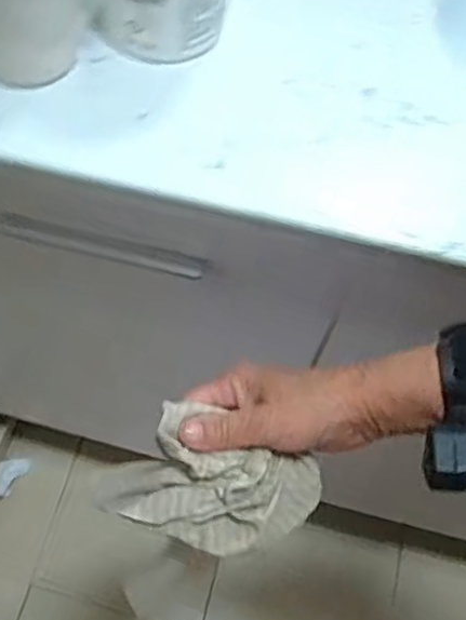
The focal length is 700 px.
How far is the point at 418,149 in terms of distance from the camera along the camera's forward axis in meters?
0.87

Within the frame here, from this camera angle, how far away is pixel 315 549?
1.24 meters

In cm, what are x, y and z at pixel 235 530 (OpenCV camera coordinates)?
(0.0, 14.4, 44.0)

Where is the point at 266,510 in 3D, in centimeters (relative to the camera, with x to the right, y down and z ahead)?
(1.9, 12.8, 43.4)

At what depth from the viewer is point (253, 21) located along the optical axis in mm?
724

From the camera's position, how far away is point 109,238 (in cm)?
63.0

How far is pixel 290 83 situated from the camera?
78.1 centimetres

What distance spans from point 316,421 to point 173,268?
0.25m

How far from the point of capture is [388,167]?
0.88 meters

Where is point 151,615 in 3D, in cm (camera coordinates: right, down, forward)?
(-14.3, 53.4, 115.6)

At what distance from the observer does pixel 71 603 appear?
3.756ft

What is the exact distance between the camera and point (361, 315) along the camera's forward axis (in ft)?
2.23

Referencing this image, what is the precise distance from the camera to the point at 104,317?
0.82 m
